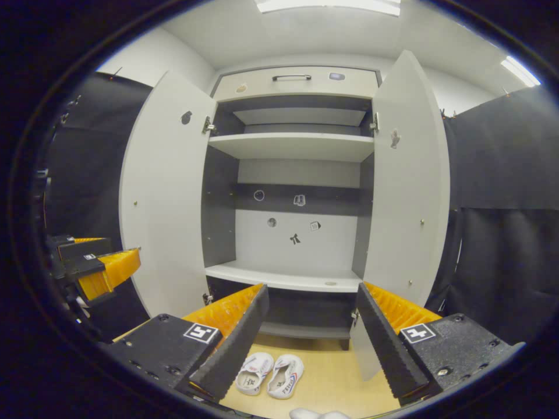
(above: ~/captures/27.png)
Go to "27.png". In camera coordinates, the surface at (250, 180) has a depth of 75.5 cm.
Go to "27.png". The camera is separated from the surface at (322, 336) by 43.0 cm.
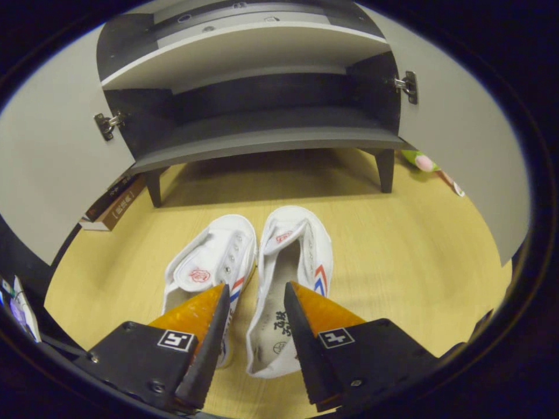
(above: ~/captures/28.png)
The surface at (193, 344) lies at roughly 5.6 cm from the camera.
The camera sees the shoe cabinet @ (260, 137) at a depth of 25.3 cm.
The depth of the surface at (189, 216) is 31.5 cm.
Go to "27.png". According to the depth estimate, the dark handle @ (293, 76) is 41.9 cm from the camera.
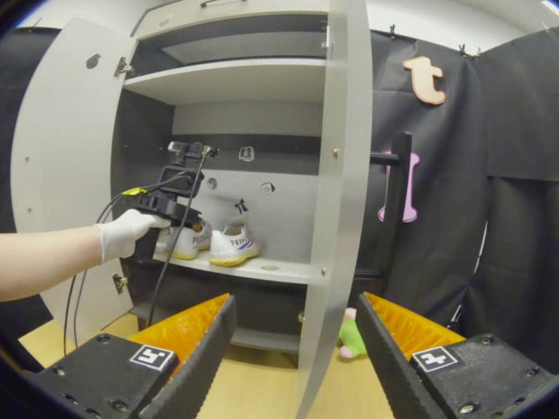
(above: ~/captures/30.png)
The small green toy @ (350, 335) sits 61.2 cm from the camera.
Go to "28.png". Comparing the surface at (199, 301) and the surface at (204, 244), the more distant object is the surface at (204, 244).
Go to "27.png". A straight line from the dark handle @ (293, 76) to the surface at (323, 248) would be 70.5 cm long.
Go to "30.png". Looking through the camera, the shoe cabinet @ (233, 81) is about 45.3 cm away.
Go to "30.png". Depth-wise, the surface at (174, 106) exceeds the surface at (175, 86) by 18.9 cm.
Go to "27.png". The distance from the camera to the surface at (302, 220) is 72.2 cm.
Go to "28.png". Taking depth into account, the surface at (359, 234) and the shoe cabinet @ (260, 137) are 21.8 cm apart.
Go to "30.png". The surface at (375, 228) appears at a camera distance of 88.0 cm.
